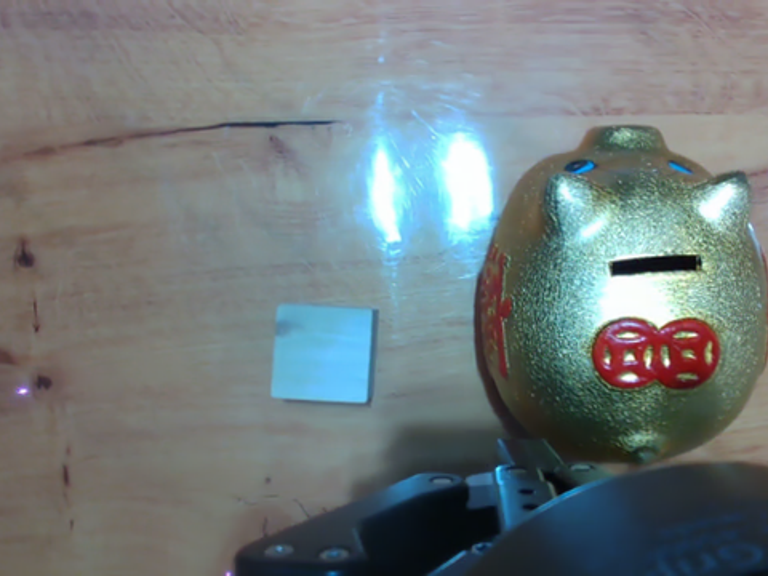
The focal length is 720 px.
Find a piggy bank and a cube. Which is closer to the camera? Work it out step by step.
Piggy bank: at (626, 300), depth ≈ 29.8 cm
Cube: at (322, 352), depth ≈ 37.5 cm
Compare the depths: 29.8 < 37.5
Closer: piggy bank
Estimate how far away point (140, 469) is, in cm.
42.2
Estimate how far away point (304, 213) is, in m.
0.421
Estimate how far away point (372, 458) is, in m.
0.420
